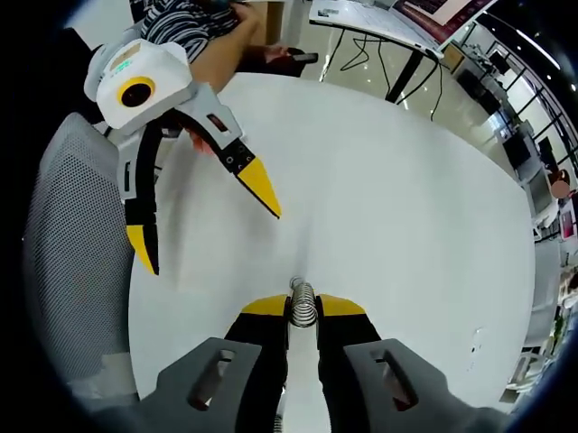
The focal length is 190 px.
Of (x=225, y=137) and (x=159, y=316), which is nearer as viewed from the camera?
(x=225, y=137)

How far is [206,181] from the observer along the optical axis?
22.5cm

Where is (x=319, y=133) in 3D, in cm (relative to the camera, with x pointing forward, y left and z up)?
(26.5, -3.4, 12.0)

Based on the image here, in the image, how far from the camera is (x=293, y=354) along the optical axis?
6.64 inches

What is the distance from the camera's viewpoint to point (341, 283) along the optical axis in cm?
20.0

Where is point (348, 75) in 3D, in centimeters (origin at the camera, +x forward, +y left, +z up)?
(130.6, -45.3, 120.8)

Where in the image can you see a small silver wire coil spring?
(304, 296)

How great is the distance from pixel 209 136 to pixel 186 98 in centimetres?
4.2

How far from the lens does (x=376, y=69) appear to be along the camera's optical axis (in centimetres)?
142.1

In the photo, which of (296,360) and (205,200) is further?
(205,200)

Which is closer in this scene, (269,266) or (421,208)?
(269,266)

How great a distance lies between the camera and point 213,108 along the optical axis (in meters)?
0.130

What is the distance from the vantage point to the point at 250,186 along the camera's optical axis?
0.464 ft

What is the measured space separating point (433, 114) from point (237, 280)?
2.222 meters

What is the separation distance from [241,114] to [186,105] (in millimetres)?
160

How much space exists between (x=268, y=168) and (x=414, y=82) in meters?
2.358

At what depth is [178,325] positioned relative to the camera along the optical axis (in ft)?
0.539

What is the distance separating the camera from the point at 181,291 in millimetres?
179
